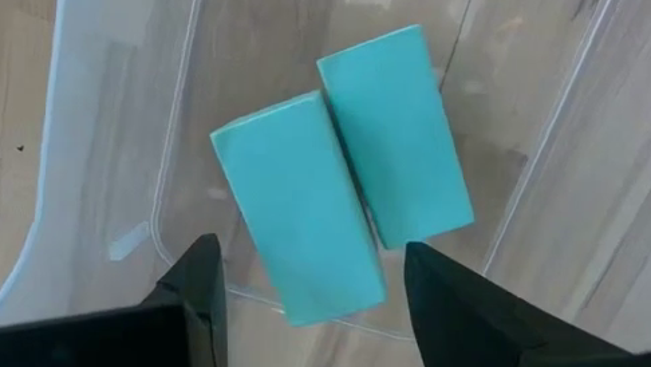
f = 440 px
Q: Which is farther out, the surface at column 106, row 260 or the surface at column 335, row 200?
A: the surface at column 106, row 260
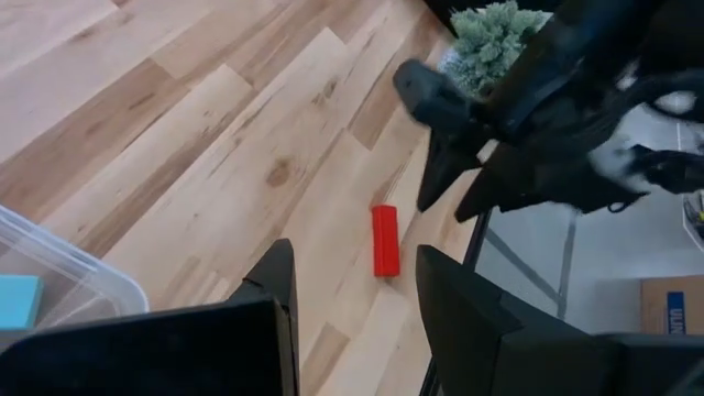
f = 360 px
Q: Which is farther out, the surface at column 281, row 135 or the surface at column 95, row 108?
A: the surface at column 281, row 135
